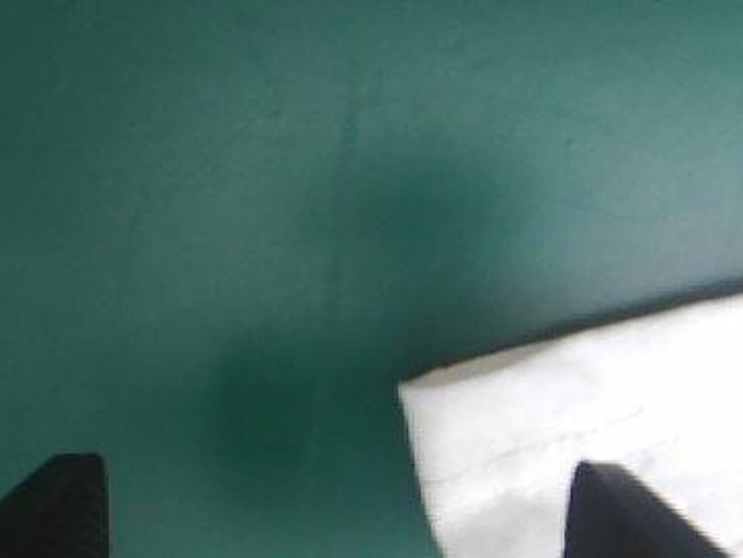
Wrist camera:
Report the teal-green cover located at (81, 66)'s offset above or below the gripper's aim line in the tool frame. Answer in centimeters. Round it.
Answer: 5 up
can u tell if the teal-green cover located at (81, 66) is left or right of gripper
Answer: left
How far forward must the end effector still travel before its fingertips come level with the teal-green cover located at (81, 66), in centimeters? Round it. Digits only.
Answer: 6
